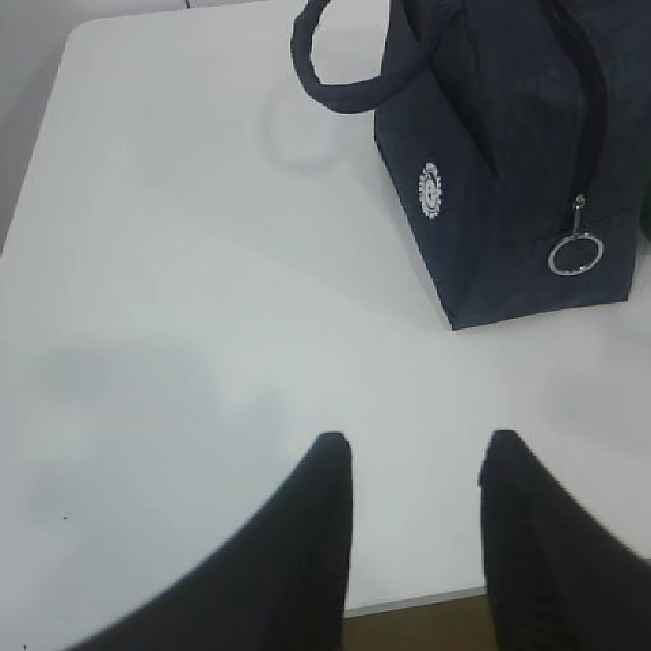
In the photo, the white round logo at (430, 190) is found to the right of the gripper.
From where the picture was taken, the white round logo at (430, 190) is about 43.3 cm away.
